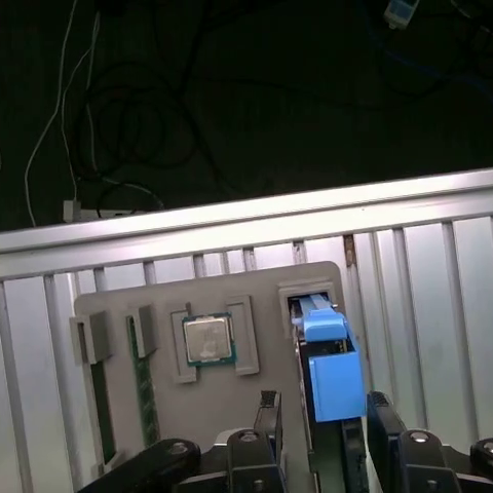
**Question:** How wide does the processor chip measure? Reply in plain English.
**Answer:** Just about 33 mm.

**Question:** Range to the processor chip? Reply in plain English.
**Answer:** Looks like 300 mm.

